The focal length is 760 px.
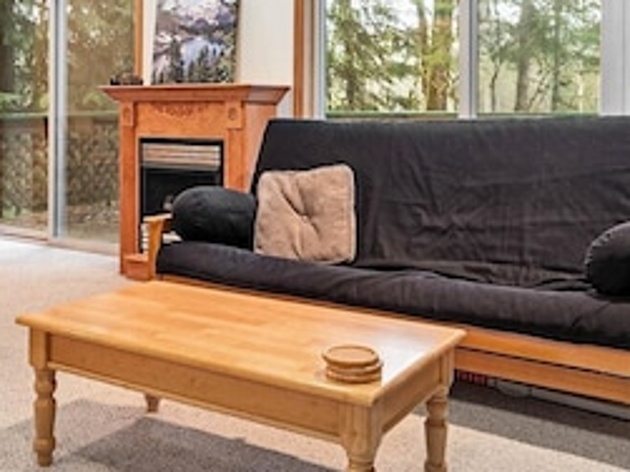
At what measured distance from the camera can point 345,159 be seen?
3228mm

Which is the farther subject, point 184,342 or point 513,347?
point 513,347

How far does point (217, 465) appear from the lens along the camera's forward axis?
210 centimetres

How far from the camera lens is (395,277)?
2.53m

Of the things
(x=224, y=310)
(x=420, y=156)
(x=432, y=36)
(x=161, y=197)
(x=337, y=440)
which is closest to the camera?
(x=337, y=440)

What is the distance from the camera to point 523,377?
7.43ft

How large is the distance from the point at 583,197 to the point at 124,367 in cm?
173

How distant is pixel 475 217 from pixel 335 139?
2.36 feet

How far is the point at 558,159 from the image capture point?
284 cm

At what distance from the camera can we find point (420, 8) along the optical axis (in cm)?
375

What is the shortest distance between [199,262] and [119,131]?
228cm

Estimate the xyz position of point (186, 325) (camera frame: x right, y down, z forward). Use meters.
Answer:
(-0.33, 0.22, 1.97)

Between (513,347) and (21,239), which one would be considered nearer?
(513,347)

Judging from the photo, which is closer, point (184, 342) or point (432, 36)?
point (184, 342)

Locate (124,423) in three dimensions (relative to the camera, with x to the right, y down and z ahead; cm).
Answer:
(-58, 55, 236)

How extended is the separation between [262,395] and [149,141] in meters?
2.99

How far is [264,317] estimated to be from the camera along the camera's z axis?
6.80 feet

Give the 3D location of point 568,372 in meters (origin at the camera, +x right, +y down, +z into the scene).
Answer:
(0.70, 0.37, 2.21)

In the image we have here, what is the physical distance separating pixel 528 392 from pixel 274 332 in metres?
1.10

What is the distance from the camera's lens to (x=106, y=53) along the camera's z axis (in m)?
5.05

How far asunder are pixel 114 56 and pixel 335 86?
5.84ft

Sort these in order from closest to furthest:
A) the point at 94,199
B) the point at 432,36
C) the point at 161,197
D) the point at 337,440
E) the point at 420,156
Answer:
the point at 337,440 → the point at 420,156 → the point at 432,36 → the point at 161,197 → the point at 94,199

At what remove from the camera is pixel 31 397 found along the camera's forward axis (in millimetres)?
2564
